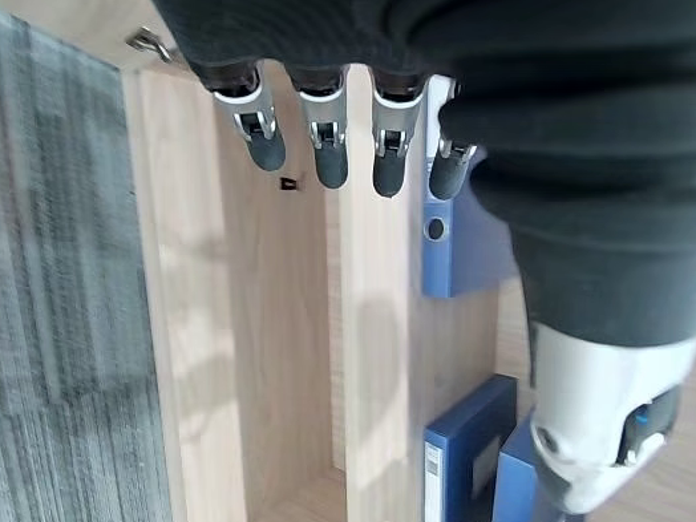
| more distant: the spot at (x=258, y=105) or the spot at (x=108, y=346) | the spot at (x=108, y=346) |
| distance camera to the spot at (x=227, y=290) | 69.0 cm |
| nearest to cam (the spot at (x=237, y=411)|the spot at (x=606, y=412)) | the spot at (x=606, y=412) |
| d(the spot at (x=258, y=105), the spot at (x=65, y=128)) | 57.3 cm |
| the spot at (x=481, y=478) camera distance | 54.8 cm |
